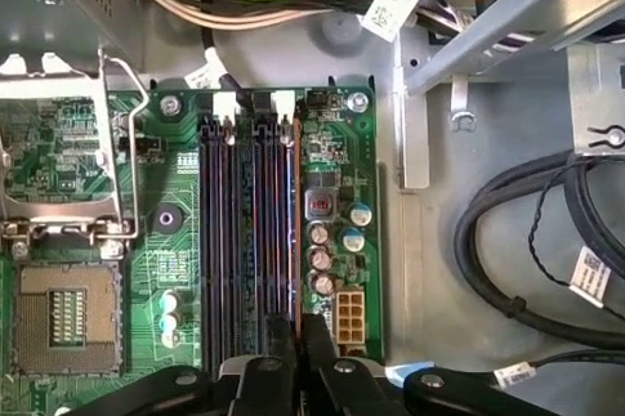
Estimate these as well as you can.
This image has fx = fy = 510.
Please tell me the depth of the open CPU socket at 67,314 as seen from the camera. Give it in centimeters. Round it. Measured from the camera, the open CPU socket at 67,314 is 19 cm away.
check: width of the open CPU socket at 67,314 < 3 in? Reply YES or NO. YES
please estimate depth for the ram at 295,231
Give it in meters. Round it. The camera is separated from the ram at 295,231 by 0.18 m.
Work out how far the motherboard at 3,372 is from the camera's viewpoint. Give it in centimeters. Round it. Along the camera's viewing axis, the motherboard at 3,372 is 19 cm out.
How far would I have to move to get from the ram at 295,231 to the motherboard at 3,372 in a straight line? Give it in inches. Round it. As the crow flies, the ram at 295,231 to the motherboard at 3,372 is 5 in.
